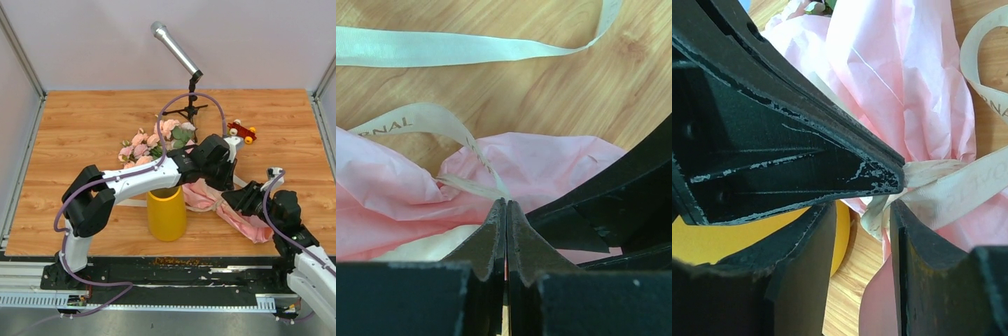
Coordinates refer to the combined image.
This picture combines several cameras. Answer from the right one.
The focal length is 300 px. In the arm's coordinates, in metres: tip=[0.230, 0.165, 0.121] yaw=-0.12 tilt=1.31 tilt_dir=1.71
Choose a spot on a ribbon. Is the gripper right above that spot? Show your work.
Ribbon: pixel (1000, 168)
Going straight down, the gripper lands at: (862, 202)
Gap right in the picture ≈ 0.047 m
Gap up in the picture ≈ 0.020 m
Picture right, in the arm's axes = (cos(yaw), sin(yaw)) = (cos(-0.12), sin(-0.12)) = (0.993, -0.120)
Picture up, in the arm's axes = (-sin(yaw), cos(yaw)) = (0.120, 0.993)
Move = gap right × picture right + gap up × picture up = 0.047 × (0.993, -0.120) + 0.020 × (0.120, 0.993) = (0.049, 0.014) m
New position = tip + move = (0.230, 0.165) + (0.049, 0.014) = (0.279, 0.179) m
Length of the move = √(0.049² + 0.014²) = 0.051 m
Lined up (within 0.02 m)? 0.051 ≥ 0.02, so no
